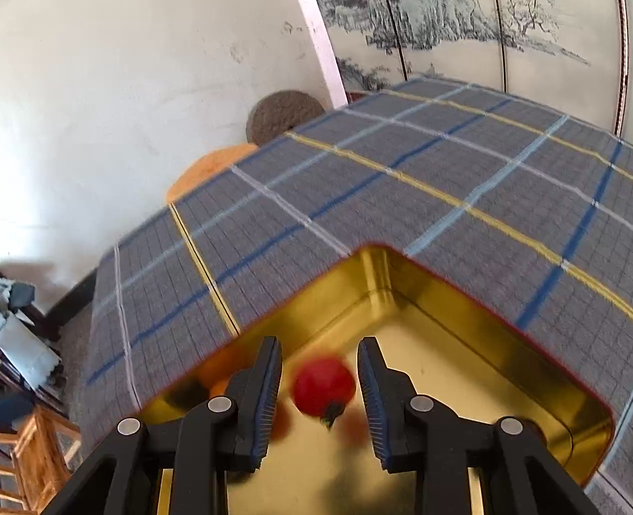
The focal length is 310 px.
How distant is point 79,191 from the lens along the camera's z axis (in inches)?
46.71

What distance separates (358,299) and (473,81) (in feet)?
3.693

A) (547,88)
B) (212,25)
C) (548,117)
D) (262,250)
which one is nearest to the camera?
(262,250)

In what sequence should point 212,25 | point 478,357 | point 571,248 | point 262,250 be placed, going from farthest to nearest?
point 212,25 > point 262,250 > point 571,248 > point 478,357

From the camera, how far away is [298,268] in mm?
255

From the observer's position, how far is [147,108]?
1.191m

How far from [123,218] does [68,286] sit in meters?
0.567

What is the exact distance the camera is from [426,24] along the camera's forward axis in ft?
2.869

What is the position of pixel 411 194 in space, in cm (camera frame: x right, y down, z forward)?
(9.1, -6.1, 28.0)

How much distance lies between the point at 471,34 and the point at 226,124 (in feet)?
4.041

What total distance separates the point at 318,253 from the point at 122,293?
240mm

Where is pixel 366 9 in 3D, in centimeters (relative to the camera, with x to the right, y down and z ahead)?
(22.0, -110.7, 102.6)

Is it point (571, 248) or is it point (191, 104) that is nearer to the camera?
point (571, 248)

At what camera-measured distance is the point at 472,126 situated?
35.0 centimetres

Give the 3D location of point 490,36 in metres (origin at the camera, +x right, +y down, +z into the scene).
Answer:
(0.579, -0.746, 0.703)

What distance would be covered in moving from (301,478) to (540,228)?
0.256 metres

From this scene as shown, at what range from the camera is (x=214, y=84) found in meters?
1.307

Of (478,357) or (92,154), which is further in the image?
(92,154)

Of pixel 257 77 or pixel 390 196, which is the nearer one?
pixel 390 196

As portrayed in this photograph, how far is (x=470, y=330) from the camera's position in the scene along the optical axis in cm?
14.9

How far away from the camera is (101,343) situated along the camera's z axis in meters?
0.263

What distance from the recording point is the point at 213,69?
1.260 m

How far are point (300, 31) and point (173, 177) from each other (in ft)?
3.496
